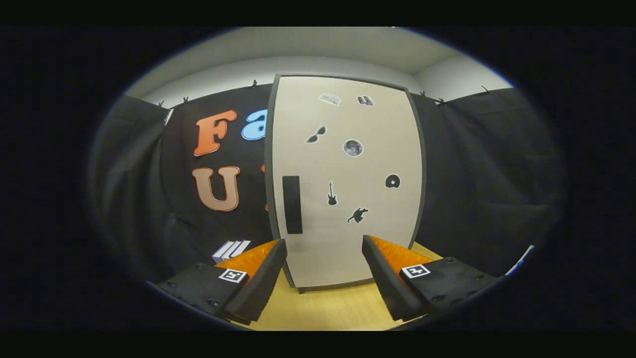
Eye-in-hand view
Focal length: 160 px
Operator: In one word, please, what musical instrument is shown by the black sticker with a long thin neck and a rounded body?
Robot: Guitar
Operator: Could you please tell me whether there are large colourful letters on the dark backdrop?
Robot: Yes, there are large colourful letters on the dark backdrop.
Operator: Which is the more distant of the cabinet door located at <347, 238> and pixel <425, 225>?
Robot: pixel <425, 225>
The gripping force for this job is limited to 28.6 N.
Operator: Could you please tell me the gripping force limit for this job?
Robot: 28.6 N
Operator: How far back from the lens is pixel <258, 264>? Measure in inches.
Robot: approximately 3.8 inches
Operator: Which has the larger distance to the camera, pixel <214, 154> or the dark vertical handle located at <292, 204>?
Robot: pixel <214, 154>
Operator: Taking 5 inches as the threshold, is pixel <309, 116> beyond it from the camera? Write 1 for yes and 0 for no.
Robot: 1
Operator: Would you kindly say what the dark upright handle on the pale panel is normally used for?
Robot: It is normally used for pulling a door open or closed.
